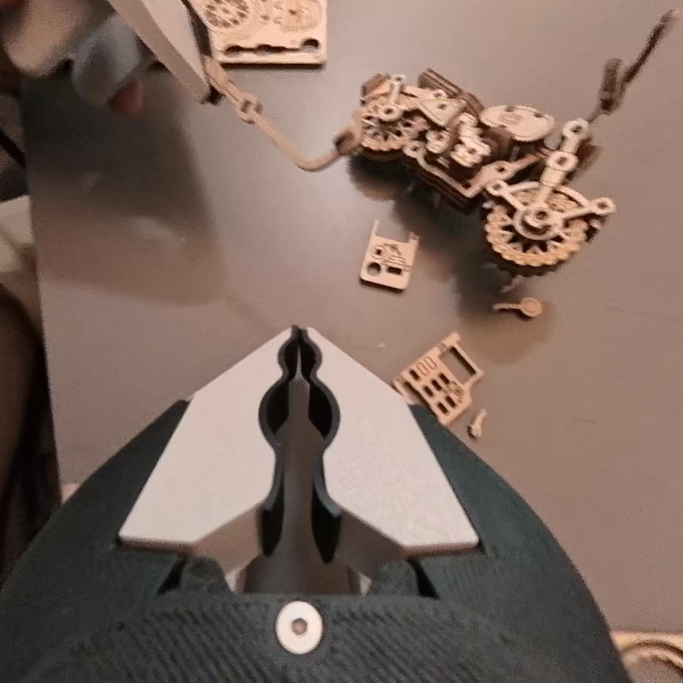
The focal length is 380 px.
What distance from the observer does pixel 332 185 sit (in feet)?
0.646

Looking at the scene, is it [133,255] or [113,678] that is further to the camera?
[133,255]

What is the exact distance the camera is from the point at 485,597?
0.058m

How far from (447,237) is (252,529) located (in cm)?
16.6

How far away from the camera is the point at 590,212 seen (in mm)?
156

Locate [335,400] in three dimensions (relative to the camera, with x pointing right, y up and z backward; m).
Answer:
(-0.003, -0.015, -0.096)

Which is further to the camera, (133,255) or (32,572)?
(133,255)

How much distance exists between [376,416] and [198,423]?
4.2 cm

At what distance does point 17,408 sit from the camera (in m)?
0.154

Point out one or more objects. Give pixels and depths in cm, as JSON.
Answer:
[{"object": "wooden motorcycle model", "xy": [486, 165], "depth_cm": 17.3}]

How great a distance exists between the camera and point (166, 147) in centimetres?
19.4

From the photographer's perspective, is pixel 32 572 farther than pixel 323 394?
No

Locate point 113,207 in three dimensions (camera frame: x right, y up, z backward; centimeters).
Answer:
(-11.5, 6.6, -18.1)

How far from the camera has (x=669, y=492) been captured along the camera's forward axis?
168 millimetres

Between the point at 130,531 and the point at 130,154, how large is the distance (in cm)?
19.8

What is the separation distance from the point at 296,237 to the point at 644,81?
0.680 feet

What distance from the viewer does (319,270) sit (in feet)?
0.598

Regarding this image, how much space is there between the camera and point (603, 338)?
186 millimetres
